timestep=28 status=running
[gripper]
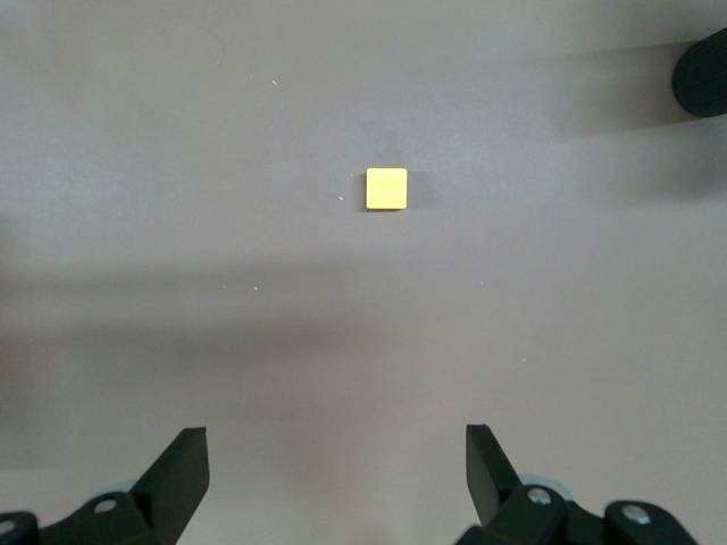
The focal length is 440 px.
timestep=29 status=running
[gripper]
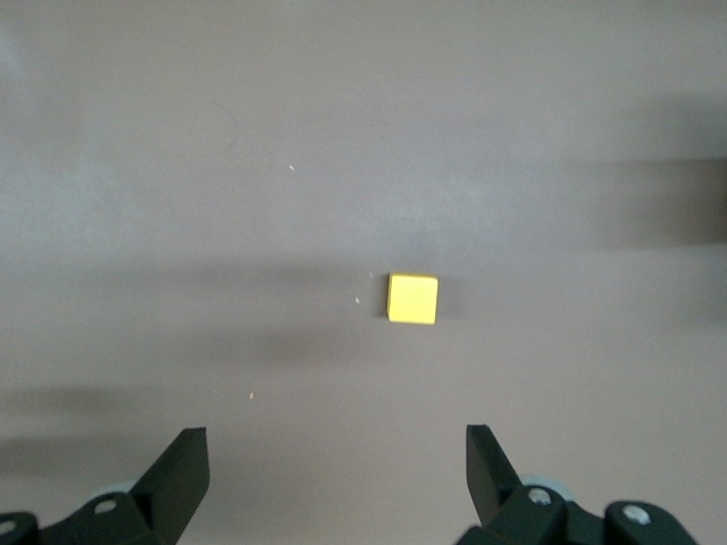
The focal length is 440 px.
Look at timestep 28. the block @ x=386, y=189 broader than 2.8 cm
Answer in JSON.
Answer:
{"answer": true}
